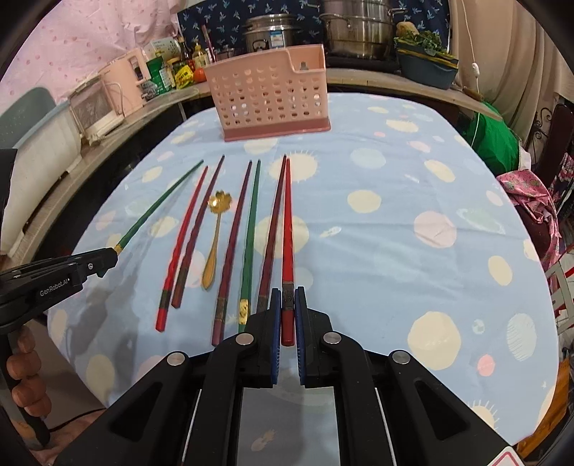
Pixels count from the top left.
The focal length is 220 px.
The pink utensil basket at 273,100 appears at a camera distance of 0.290 meters.
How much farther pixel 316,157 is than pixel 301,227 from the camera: 0.069 meters.
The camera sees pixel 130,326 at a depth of 0.162 meters.
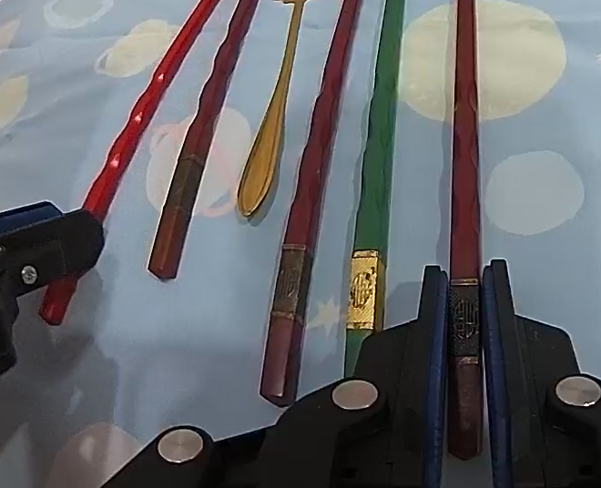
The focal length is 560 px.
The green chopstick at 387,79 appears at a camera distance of 0.163 meters.
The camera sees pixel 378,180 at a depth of 0.148 meters.
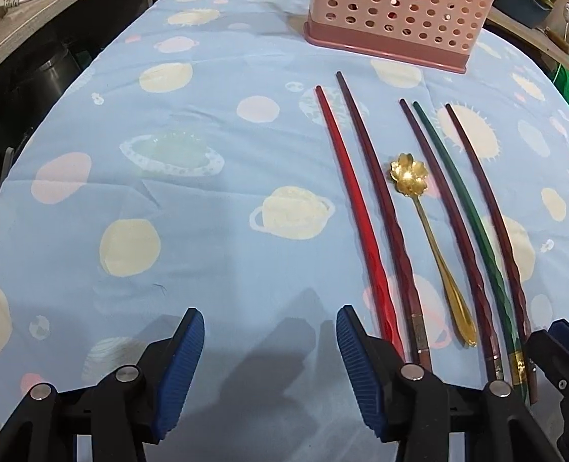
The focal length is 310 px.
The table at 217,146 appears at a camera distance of 0.187 meters.
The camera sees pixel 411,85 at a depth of 0.242 meters.
